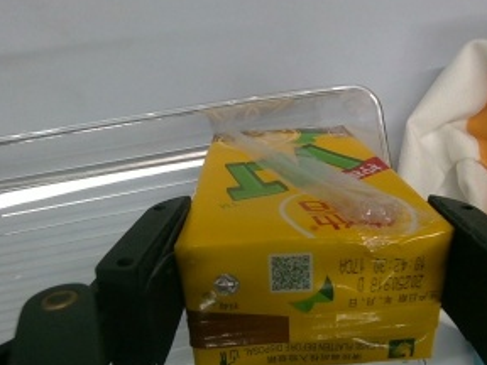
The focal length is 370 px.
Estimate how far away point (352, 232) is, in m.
0.075
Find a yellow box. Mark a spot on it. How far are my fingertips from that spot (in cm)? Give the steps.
Where the fingertips would meet: pixel (305, 222), depth ≈ 11.4 cm
Yellow box: pixel (315, 286), depth ≈ 7.5 cm
Forward = object depth − fingertip depth = 7.5 − 11.4 = -3.9 cm
Right of the fingertips ≈ -0.1 cm
Down from the fingertips ≈ 1.1 cm
Distance = √(forward² + right² + down²) = √((-3.9)² + (-0.1)² + 1.1²) = 4.1 cm
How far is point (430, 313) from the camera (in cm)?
8.0
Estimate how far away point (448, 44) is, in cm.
23.0
